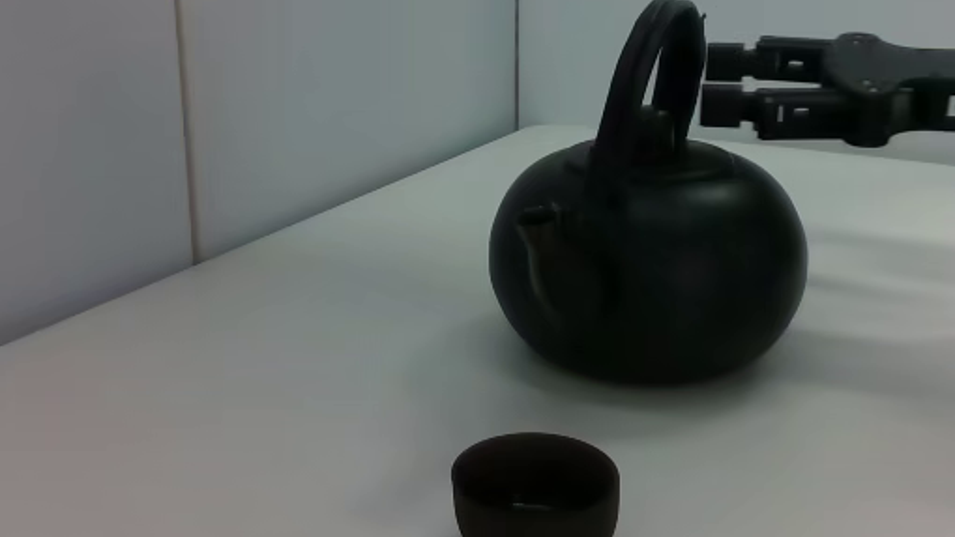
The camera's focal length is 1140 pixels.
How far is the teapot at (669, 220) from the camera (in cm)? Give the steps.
Real size ≈ 11.2 cm
Endpoints: (573, 147), (793, 313)
Size in the image = √((793 − 573)² + (313 − 147)²) = 276 px
Depth = focal length × real size / size in the image = 1140 × 11.2 / 276 = 46.3 cm
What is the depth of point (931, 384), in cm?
46.7
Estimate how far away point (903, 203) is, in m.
0.725
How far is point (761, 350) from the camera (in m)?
0.465
